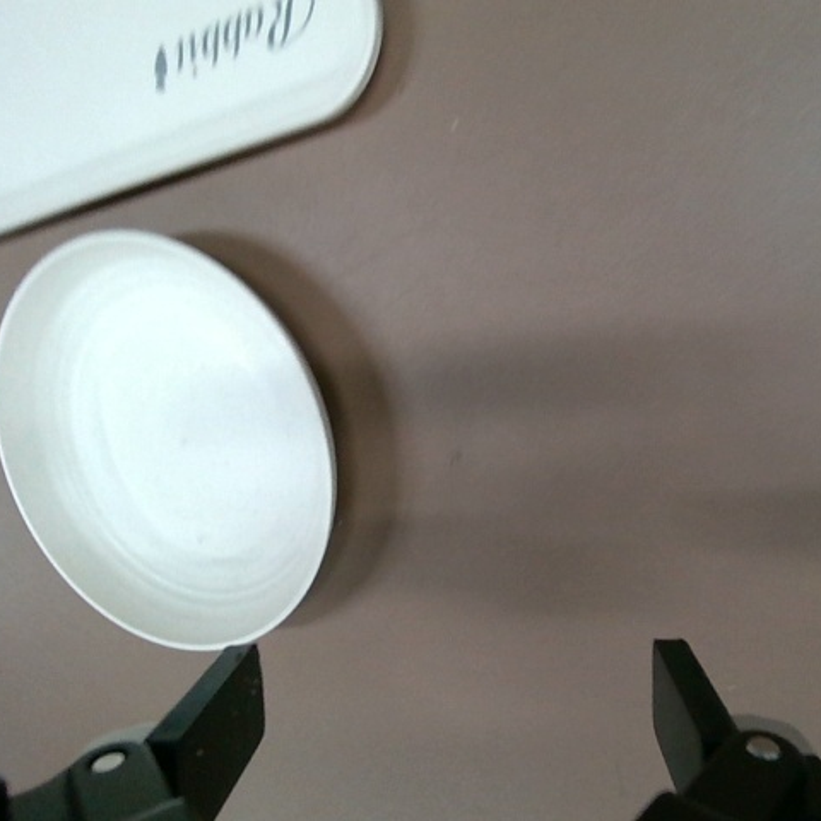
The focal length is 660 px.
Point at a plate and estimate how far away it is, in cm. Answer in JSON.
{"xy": [156, 437], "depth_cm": 33.0}
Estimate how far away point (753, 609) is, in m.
0.247
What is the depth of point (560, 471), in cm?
26.1
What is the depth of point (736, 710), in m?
0.257
